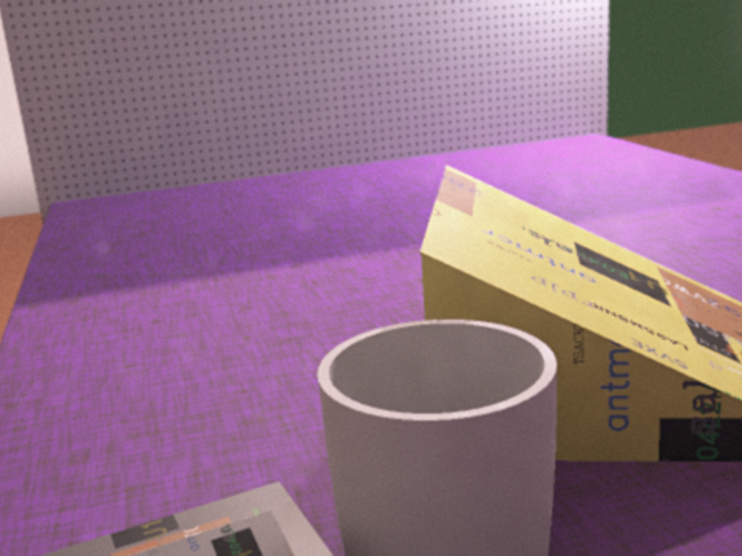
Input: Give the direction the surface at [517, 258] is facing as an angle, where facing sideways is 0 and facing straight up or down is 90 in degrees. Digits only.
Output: 62
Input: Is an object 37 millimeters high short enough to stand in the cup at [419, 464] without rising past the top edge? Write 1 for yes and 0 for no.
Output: 1
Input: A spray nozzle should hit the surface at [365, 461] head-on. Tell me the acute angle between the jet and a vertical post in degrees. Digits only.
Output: 89
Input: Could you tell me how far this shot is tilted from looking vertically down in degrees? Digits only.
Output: 72
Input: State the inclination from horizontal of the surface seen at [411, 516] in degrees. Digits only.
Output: 87
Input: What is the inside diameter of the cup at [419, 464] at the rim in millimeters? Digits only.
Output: 67
